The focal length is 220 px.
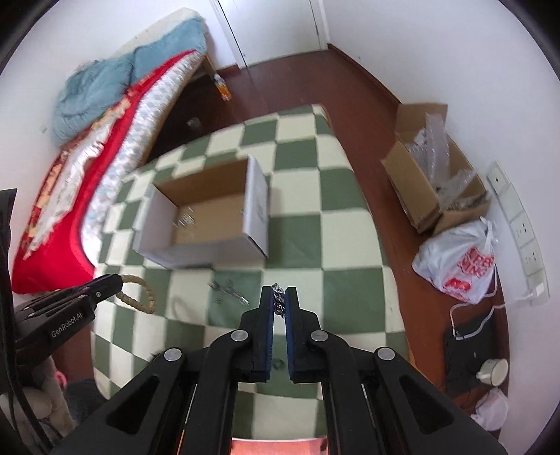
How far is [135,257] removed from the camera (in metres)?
0.348

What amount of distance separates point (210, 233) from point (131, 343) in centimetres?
24.7

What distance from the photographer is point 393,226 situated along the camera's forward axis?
710 mm

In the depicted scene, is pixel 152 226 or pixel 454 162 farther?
pixel 454 162

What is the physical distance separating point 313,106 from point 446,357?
2.694 feet

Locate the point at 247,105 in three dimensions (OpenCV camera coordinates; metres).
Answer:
(-0.210, -0.899, 1.270)

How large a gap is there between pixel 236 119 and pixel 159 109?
577mm

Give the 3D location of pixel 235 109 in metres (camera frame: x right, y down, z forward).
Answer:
(-0.299, -0.883, 1.286)

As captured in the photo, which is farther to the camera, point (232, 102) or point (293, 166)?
point (232, 102)

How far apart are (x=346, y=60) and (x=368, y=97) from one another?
27.38 inches

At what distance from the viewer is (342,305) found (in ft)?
0.775

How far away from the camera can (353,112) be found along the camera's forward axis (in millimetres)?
1020

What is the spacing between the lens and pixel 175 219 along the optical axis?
0.354m

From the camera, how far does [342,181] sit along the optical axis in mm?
306

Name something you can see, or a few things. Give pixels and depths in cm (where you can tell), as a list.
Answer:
- silver chain [278, 303]
- cardboard box [431, 182]
- plastic bag [462, 261]: 43.8 cm

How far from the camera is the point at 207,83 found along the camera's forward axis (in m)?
1.726

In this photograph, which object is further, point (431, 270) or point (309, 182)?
point (431, 270)

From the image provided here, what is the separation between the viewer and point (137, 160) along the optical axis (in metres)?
0.599
